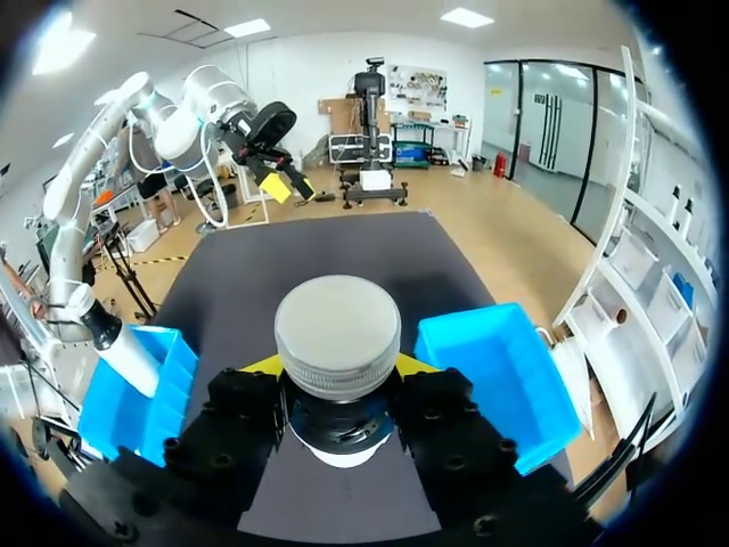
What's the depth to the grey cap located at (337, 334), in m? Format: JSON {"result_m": 0.07}
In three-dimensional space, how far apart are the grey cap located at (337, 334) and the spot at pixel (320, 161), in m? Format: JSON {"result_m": 4.03}
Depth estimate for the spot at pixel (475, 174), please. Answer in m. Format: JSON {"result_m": 3.32}
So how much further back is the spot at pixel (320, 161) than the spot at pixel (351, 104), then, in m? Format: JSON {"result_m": 0.52}
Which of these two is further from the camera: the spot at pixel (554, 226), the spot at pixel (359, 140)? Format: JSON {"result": "spot at pixel (359, 140)"}
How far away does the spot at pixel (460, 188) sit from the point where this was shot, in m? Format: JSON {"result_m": 2.81}
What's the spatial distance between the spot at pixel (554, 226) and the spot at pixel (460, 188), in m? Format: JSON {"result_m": 1.34}
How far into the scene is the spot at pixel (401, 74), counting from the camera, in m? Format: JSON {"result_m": 3.05}
